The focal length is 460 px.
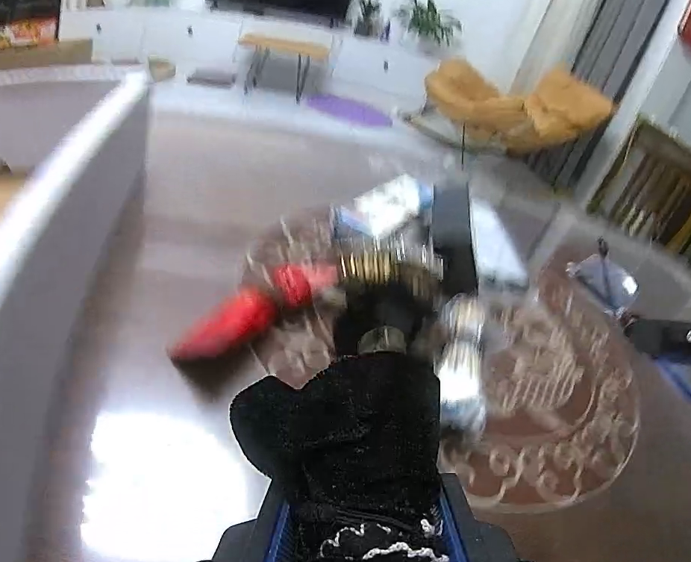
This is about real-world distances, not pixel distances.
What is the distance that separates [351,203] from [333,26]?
105.61 inches

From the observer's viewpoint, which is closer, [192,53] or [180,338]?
[180,338]

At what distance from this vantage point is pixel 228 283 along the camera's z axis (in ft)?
1.079

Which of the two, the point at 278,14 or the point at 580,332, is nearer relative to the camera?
the point at 580,332

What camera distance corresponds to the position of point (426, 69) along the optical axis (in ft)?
8.656

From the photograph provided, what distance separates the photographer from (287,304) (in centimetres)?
29.9

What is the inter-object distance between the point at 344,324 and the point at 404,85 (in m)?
2.739

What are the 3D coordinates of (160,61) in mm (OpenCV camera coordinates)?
(-1135, -1415, 2476)

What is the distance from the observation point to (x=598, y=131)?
7.709ft

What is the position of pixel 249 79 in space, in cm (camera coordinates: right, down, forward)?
(-57.0, -123.3, 254.9)

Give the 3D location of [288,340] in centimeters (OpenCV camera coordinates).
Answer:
(-3.8, 3.9, 29.9)

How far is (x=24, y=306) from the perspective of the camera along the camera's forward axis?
17.2 centimetres

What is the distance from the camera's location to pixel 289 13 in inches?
101.20

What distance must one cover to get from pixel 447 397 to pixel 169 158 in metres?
0.387

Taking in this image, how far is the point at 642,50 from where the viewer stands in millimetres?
2052

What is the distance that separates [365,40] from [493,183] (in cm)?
228.1

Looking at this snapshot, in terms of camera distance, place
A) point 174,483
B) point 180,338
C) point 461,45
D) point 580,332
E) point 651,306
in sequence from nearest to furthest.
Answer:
1. point 174,483
2. point 180,338
3. point 580,332
4. point 651,306
5. point 461,45

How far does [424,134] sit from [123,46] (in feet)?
6.399

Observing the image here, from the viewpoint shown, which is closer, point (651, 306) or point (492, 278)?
point (492, 278)

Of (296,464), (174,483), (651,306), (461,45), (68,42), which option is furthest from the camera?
(461,45)

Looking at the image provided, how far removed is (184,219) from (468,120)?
183.3cm

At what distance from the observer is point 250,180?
1.518ft

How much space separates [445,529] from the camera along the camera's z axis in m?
0.088
